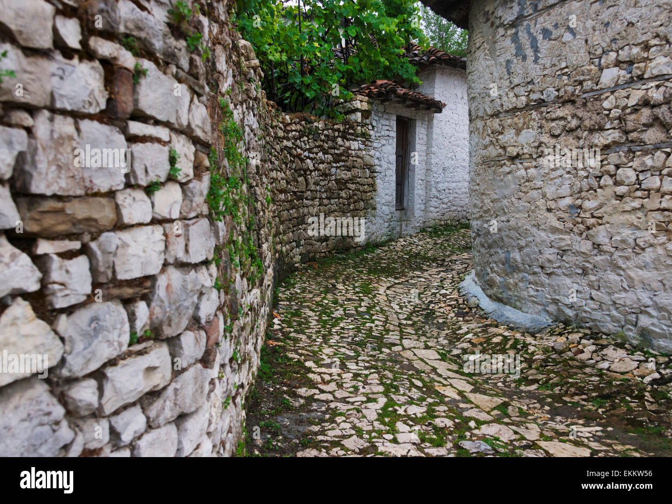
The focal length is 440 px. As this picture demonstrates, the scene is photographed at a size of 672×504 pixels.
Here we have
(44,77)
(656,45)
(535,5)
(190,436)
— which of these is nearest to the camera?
(44,77)

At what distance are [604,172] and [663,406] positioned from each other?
198 cm

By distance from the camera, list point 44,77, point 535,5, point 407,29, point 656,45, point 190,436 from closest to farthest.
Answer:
1. point 44,77
2. point 190,436
3. point 656,45
4. point 535,5
5. point 407,29

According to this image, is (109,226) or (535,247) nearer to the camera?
(109,226)

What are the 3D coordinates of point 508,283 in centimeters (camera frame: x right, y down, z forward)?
(194, 36, 491)

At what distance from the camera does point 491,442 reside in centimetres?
281

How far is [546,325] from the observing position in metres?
4.40

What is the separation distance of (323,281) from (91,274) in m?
5.38

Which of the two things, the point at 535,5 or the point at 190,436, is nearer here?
the point at 190,436

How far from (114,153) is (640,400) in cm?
374

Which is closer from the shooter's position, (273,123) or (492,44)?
(492,44)

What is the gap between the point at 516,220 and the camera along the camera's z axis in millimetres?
4733

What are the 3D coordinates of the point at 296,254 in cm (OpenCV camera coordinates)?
(-66, 5, 733)

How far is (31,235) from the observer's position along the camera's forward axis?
124 cm

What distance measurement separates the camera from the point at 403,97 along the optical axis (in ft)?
30.0

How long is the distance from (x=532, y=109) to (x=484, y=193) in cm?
107

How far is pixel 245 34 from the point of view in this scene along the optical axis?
5.25 metres

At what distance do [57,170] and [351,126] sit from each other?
313 inches

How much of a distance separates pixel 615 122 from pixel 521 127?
37.6 inches

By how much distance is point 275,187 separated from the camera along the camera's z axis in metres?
6.27

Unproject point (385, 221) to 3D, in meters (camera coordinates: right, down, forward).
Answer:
(1.10, -0.68, 9.80)

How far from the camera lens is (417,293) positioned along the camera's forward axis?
6.50 m
